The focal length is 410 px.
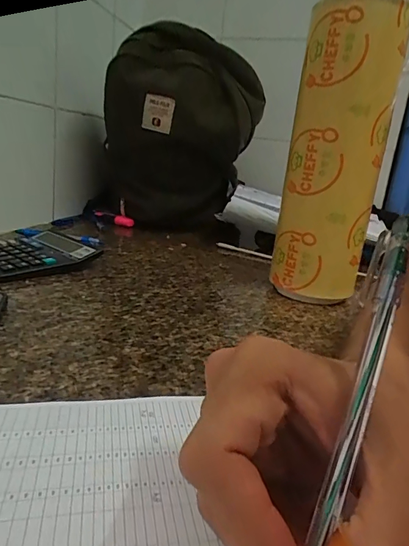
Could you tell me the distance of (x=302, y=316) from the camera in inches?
17.13

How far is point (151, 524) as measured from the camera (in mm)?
160

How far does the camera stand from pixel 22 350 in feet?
0.982

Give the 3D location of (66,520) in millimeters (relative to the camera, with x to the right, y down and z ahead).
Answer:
(-53, 94, 157)

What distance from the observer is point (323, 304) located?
474 millimetres

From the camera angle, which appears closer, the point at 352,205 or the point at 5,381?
the point at 5,381

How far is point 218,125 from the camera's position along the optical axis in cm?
80.2

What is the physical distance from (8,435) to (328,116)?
40.0 cm

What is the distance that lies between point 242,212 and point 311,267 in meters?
0.247

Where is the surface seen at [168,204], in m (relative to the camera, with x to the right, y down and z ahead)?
(-0.067, -0.129, 0.769)

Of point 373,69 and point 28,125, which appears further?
point 28,125

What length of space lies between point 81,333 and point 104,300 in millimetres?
78

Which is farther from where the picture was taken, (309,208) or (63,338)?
(309,208)

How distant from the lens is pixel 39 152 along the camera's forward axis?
834 mm

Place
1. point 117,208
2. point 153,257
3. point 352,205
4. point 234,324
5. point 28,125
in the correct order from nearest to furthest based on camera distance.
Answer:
point 234,324
point 352,205
point 153,257
point 28,125
point 117,208

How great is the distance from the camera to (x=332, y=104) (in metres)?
0.423

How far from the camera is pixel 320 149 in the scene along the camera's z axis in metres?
0.435

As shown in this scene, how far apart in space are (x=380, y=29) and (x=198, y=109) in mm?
395

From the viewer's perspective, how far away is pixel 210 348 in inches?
13.32

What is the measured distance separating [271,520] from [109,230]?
65.7 centimetres

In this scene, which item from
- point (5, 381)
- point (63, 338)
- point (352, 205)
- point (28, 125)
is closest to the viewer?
point (5, 381)

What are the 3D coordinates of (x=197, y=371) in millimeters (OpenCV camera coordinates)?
(-5, 71, 300)

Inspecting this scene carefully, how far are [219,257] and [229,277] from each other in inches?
4.23
